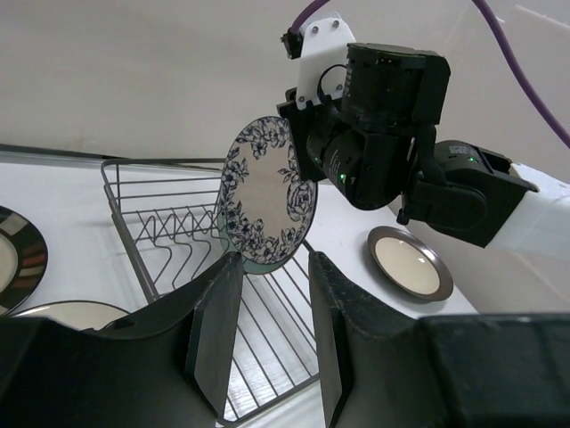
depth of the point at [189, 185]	0.723 meters
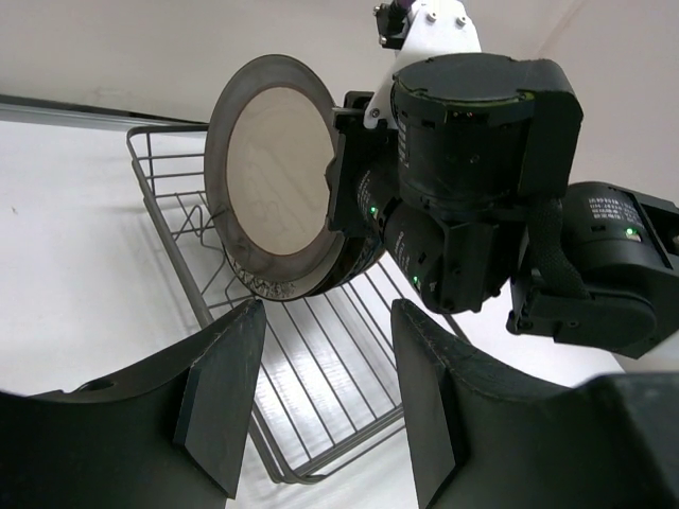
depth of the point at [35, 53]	0.514 meters
